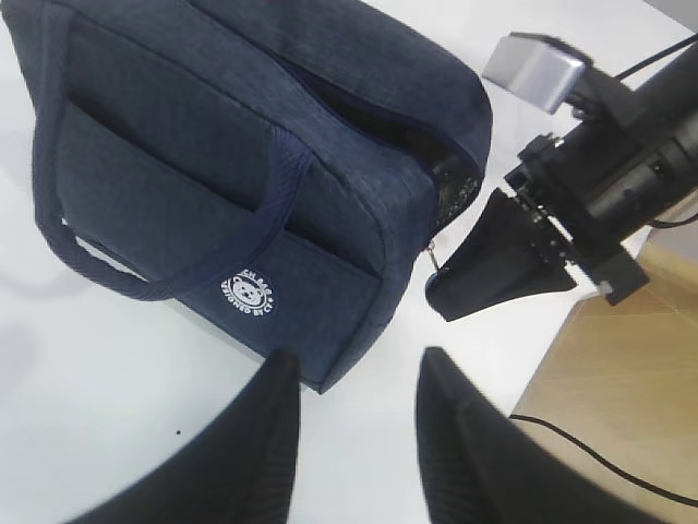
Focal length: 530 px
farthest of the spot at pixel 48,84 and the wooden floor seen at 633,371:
wooden floor seen at 633,371
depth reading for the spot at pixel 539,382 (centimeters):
38
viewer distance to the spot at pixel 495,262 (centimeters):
24
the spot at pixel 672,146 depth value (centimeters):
20
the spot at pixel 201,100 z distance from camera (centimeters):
19
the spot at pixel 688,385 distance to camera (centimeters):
41
